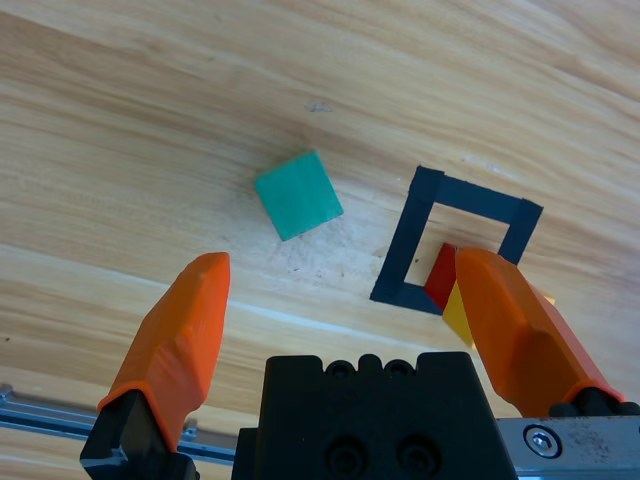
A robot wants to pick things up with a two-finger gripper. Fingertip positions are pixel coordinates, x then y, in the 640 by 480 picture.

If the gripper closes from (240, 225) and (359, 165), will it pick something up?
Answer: Yes

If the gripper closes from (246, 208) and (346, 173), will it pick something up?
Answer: Yes

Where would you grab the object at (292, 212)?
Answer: [[253, 210], [340, 168]]

